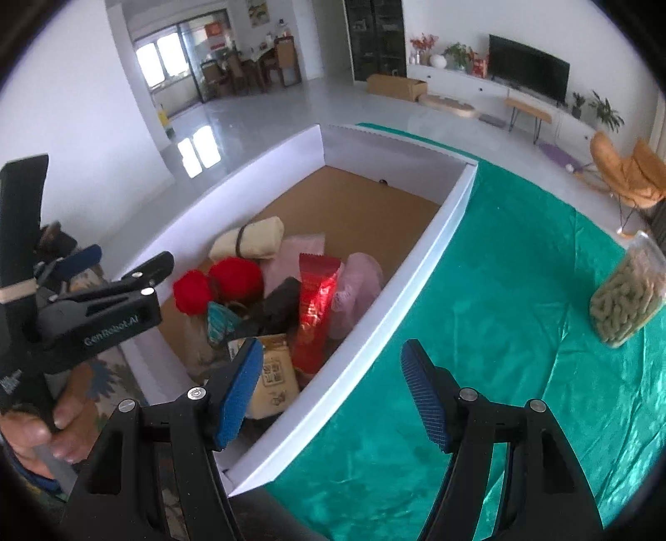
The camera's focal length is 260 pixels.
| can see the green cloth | Yes. |
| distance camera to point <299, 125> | 81 inches. |
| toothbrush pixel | Not in the image. |
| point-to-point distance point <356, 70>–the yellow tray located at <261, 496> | Yellow tray not found. |
